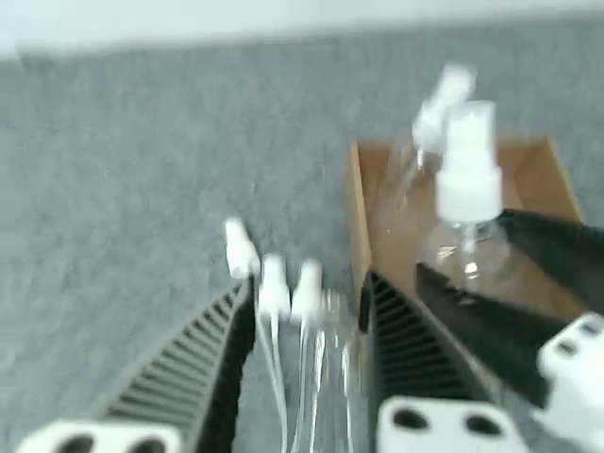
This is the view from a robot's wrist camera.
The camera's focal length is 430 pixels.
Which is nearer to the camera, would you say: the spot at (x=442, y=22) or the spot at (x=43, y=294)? The spot at (x=43, y=294)
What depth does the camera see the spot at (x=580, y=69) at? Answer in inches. Roughly 18.3 in
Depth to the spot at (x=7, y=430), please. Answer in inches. Roughly 11.0 in
